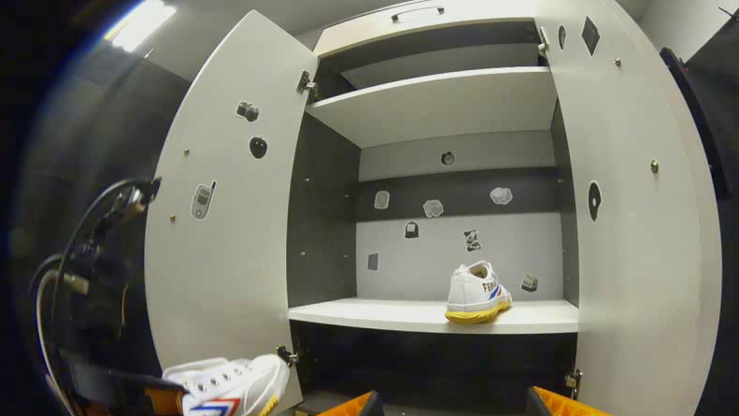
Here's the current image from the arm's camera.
**Question:** camera distance: pixel (x=211, y=228) less than pixel (x=670, y=140)?
**Answer:** nope

**Question:** Say whether pixel (x=582, y=126) is located less than 13 centimetres from the camera that shot this.
**Answer:** nope

**Question:** Tell me the depth offset from pixel (x=660, y=111) to pixel (x=291, y=126). A rough figure will do. Say it as you would aloud.
**Answer:** forty-five centimetres

**Question:** Which is the closer of the two, pixel (x=433, y=171) or pixel (x=504, y=41)?
**Answer:** pixel (x=504, y=41)

